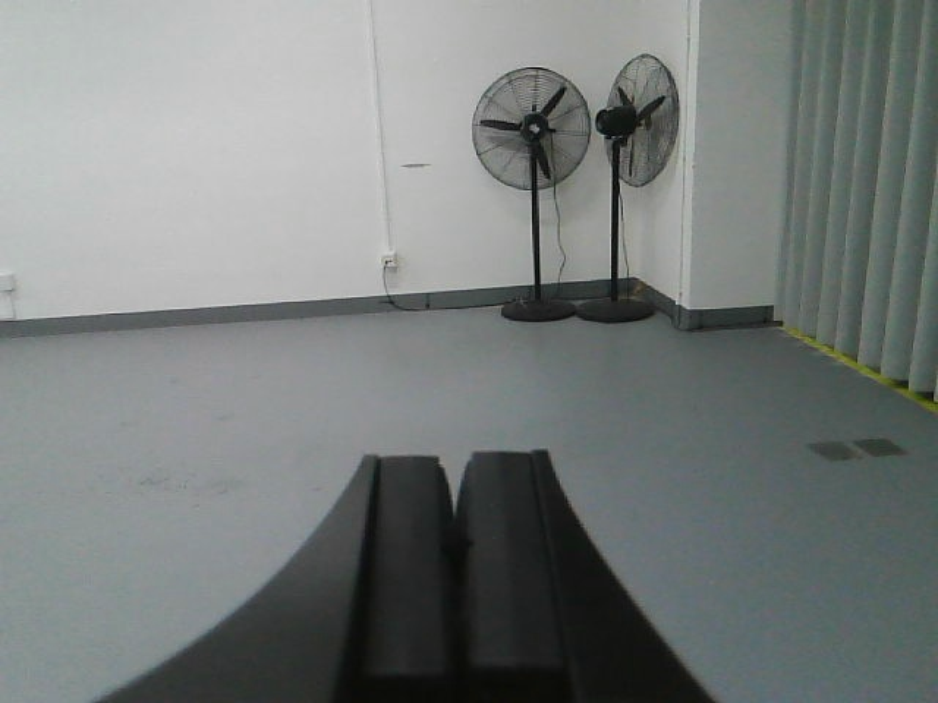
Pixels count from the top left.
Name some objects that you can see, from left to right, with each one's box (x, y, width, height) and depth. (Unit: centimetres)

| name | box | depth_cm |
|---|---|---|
| white wall socket | [380, 249, 19, 20] | 397.3 |
| black pedestal fan | [472, 67, 119, 255] | 364.9 |
| black pedestal fan | [577, 54, 102, 268] | 347.9 |
| grey vertical blind | [778, 0, 160, 394] | 271.2 |

